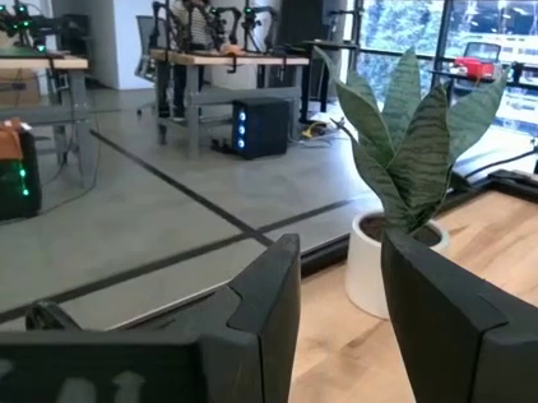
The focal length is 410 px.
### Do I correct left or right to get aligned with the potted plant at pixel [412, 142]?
Right.

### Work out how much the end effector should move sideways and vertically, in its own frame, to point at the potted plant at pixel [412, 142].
Go 0.076 metres right and 0.029 metres down.

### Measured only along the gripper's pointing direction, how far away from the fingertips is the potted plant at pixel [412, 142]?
Estimated 0.217 metres.

